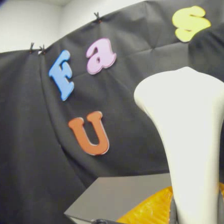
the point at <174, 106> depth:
4.8in.
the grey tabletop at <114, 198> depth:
20.7in.
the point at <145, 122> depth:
33.5in.
